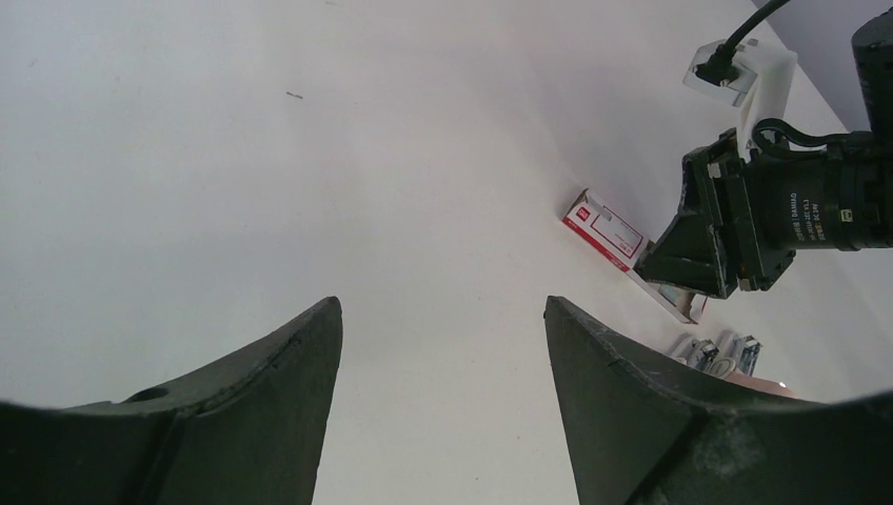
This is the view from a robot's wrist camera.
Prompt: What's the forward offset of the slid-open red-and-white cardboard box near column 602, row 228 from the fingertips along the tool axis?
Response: The forward offset of the slid-open red-and-white cardboard box near column 602, row 228 from the gripper's fingertips along the tool axis is 6.7 inches.

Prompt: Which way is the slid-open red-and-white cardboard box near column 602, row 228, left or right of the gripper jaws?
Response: With the gripper as reference, the slid-open red-and-white cardboard box near column 602, row 228 sits to the right.

